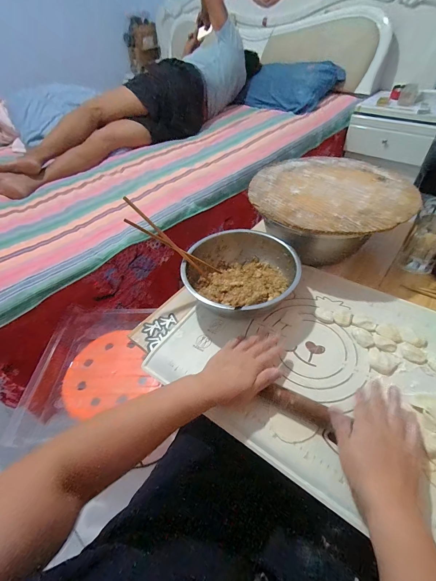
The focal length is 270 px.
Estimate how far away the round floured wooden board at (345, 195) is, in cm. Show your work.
Edge pixels: (247, 190), (422, 201)
Actual size ≈ 40.0 cm
Size in the image = √((422 − 247)² + (201 − 190)²) = 175 px
Depth = focal length × actual size / size in the image = 270 × 40.0 / 175 = 61.7 cm
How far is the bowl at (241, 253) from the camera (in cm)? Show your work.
Edge pixels: (180, 272), (302, 272)
Actual size ≈ 25.5 cm
Size in the image = 302 − 180 = 122 px
Depth = focal length × actual size / size in the image = 270 × 25.5 / 122 = 56.4 cm
